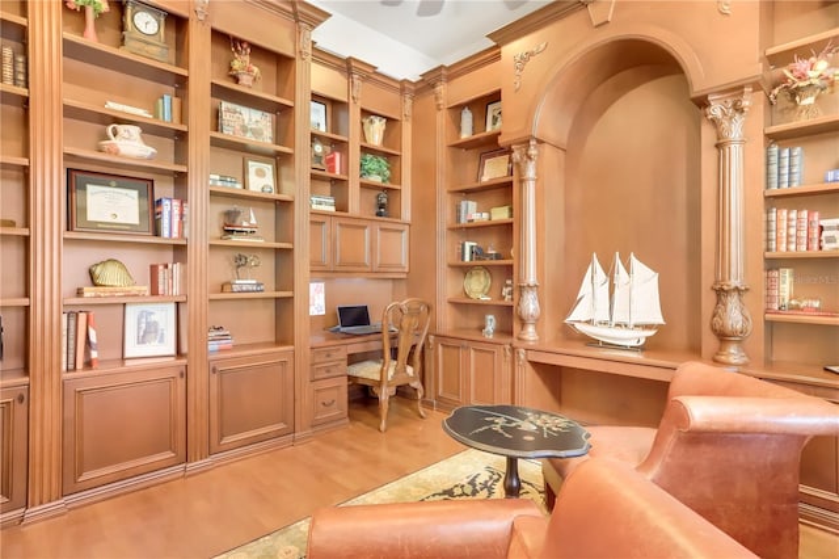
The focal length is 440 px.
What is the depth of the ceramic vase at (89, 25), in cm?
266.0
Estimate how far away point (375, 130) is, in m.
4.45
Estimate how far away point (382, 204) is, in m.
4.60
